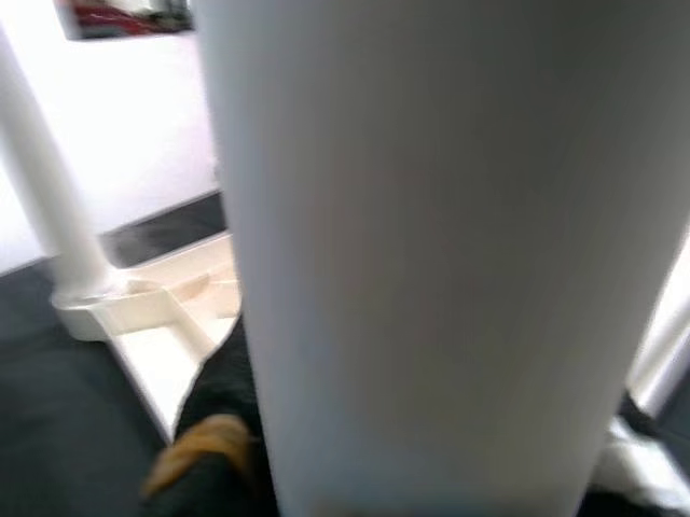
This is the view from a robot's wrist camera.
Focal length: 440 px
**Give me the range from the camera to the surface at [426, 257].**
4.2cm.

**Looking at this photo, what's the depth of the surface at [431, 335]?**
4.6cm.

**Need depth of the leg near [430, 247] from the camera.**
4.2cm.

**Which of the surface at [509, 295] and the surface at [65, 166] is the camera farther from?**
The surface at [65, 166].

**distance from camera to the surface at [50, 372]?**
29.1cm.

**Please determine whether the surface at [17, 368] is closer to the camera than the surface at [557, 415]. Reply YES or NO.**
NO.

